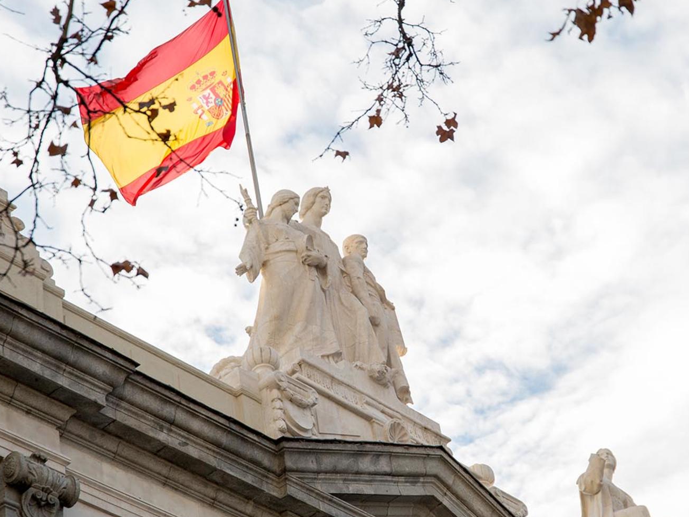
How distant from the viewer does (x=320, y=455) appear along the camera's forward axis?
731 inches

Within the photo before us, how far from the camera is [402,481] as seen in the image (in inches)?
770

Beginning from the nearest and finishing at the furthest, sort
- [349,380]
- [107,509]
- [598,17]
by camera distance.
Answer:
[598,17] < [107,509] < [349,380]

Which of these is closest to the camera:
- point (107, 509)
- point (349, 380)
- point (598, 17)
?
point (598, 17)

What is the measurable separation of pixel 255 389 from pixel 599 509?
8427 millimetres

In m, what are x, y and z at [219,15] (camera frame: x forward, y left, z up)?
(11.89, 0.91, 1.75)

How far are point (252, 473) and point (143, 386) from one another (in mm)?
1689

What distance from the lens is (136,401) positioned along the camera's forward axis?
1699cm

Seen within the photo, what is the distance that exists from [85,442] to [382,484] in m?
4.17

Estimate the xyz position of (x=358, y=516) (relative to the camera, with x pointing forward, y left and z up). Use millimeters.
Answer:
(18657, -162, -2947)

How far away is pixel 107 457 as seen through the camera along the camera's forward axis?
661 inches

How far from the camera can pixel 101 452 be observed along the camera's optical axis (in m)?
16.7

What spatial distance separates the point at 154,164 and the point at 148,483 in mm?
5561

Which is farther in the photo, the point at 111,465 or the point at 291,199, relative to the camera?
the point at 291,199

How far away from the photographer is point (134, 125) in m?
21.3

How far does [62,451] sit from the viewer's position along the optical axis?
16.3 m

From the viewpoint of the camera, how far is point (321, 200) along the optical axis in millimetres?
23283

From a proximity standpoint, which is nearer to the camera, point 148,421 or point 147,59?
point 148,421

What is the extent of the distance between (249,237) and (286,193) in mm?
1065

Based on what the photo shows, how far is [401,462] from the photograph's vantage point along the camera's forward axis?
1962 centimetres

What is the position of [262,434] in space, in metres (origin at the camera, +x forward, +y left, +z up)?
(18.03, 0.91, -1.94)

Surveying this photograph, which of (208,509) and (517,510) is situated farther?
(517,510)

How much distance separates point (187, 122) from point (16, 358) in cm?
696
